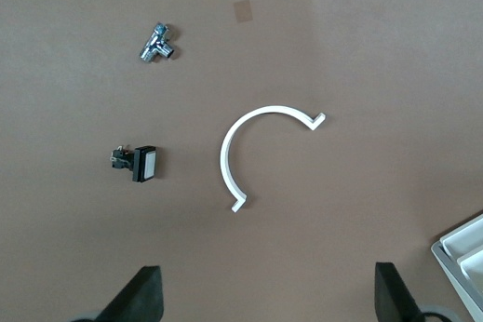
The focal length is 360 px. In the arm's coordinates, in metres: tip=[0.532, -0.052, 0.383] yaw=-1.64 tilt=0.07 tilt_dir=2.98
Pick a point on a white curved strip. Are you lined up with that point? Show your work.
White curved strip: at (285, 110)
Where the gripper would land: (288, 135)
Error right in the image: about -0.004 m
Error up in the image: about 0.039 m
Image right, in the arm's axes = (cos(yaw), sin(yaw)) = (cos(-1.64), sin(-1.64)) = (-0.069, -0.998)
Image up, in the arm's axes = (-sin(yaw), cos(yaw)) = (0.998, -0.069)
Move = error right * image right + error up * image up = -0.004 * (-0.069, -0.998) + 0.039 * (0.998, -0.069) = (0.039, 0.001) m
Goal = tip + move = (0.532, -0.052) + (0.039, 0.001) = (0.571, -0.051) m
Distance to move = sqrt(0.039^2 + 0.001^2) = 0.039 m
Lined up (within 0.02 m)? 0.039 >= 0.02, so no
